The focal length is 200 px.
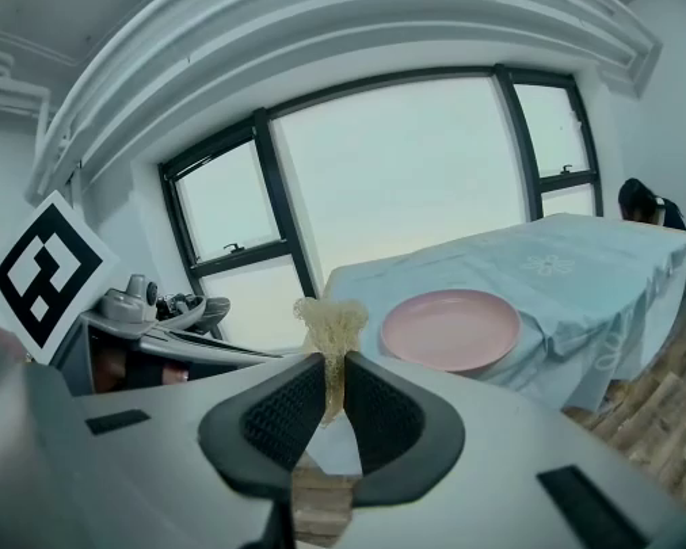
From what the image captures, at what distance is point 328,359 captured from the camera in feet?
0.365

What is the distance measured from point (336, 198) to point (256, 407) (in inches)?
50.77

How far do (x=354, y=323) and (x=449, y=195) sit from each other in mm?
1362

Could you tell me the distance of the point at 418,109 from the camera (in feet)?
3.305

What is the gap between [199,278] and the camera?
1.433m

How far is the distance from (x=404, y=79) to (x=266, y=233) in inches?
53.78

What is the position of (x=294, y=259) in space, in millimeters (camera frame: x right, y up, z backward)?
(-303, 92, -1262)

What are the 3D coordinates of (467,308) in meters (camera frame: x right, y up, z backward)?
(0.257, -0.074, -0.392)

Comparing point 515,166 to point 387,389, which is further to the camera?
point 515,166

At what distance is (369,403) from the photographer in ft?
0.290

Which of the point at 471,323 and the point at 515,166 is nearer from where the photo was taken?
the point at 471,323

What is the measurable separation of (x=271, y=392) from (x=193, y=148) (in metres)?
1.706

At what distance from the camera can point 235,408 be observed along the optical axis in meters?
0.054

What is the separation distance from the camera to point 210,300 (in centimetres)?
103.1

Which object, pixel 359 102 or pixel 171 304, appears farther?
pixel 359 102

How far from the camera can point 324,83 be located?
35.27 inches

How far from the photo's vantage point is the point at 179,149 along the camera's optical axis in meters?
1.038
